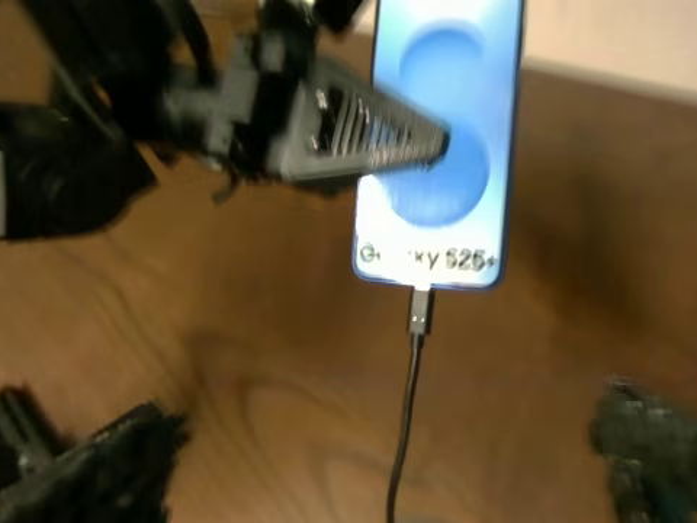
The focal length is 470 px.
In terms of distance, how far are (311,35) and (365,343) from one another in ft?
1.02

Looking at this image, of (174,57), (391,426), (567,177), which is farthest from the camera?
(567,177)

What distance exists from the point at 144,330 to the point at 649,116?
64.1cm

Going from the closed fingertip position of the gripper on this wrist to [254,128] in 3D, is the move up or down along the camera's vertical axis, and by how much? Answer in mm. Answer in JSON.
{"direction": "up", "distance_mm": 97}

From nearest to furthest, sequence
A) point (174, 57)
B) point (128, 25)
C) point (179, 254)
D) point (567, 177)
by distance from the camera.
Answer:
point (128, 25) < point (174, 57) < point (567, 177) < point (179, 254)

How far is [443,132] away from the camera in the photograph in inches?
8.45

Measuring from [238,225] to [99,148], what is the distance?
36.6cm

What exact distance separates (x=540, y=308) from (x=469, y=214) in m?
0.26

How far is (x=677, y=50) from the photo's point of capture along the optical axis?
1.669 ft

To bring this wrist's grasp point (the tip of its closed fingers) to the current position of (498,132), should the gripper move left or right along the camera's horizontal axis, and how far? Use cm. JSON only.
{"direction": "right", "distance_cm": 6.6}

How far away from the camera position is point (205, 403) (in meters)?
0.48

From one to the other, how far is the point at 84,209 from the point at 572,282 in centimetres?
40.7

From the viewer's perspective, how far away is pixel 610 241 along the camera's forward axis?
1.509ft

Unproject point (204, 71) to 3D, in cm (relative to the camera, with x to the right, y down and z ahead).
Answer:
(-7.7, -10.1, 25.2)

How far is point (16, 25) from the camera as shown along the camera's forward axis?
84.1 cm

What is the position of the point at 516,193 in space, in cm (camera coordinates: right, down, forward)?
(18.9, -7.6, 52.4)

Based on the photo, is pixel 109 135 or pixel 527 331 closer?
pixel 109 135

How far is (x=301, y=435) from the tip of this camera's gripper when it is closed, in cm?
36.4

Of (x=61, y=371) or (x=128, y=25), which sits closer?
(x=128, y=25)

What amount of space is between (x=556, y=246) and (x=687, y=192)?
14.6 cm

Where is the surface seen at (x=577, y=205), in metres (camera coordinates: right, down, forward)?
(0.245, -0.060, 0.494)

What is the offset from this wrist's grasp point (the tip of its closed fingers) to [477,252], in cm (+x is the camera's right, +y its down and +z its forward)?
(5.6, -3.9, 12.2)

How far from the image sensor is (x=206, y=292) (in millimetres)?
562

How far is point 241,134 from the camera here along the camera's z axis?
22.3 centimetres

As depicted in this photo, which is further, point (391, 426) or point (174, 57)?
point (391, 426)

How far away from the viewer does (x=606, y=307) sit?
42.4 centimetres

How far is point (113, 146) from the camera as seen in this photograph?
252mm
